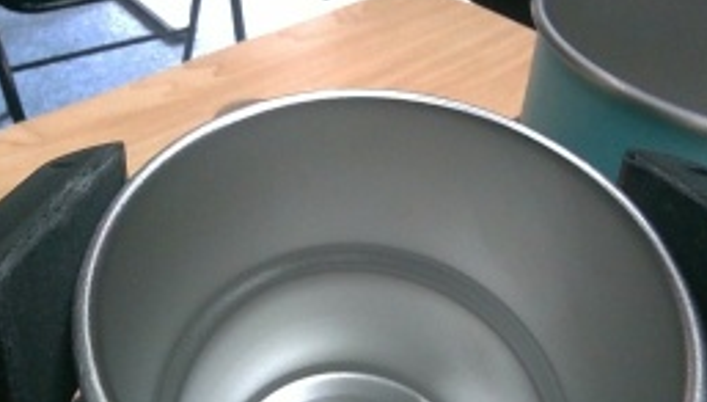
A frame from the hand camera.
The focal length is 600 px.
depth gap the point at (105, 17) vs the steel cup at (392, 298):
59.6 in
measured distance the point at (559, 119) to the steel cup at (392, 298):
2.5 in
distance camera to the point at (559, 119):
5.5 in
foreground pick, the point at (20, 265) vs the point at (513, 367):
the point at (20, 265)
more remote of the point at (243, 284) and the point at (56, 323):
the point at (243, 284)
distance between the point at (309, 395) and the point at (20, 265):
2.5 in
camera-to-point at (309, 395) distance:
4.5 in
